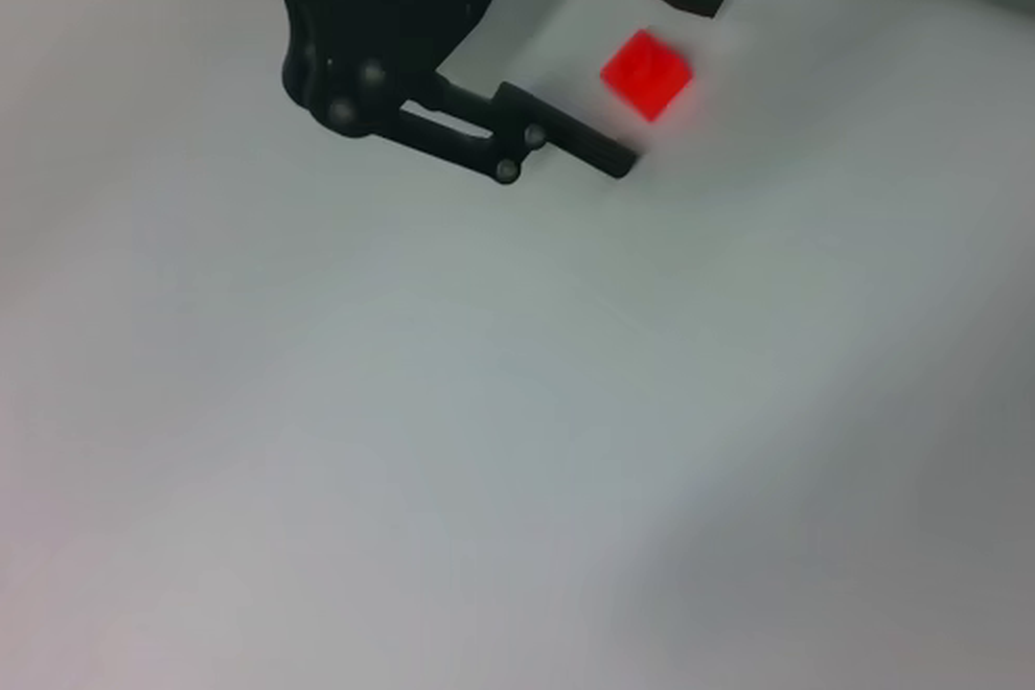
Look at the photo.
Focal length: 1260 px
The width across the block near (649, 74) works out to 1.8 cm.
